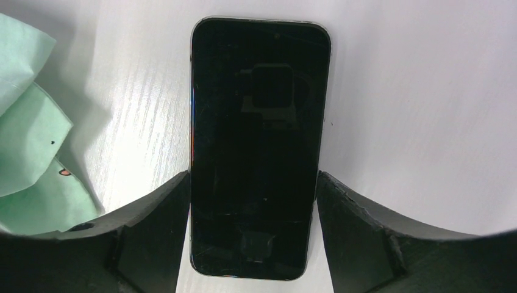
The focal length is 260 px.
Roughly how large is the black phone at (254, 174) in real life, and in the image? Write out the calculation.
Physical size ≈ 14.5 cm
Edges: (249, 277), (262, 21)
Size in pixels = √((262 − 249)² + (277 − 21)²) = 256 px
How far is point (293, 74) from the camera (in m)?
0.135
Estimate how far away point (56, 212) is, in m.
0.147
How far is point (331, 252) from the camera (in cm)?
11.8
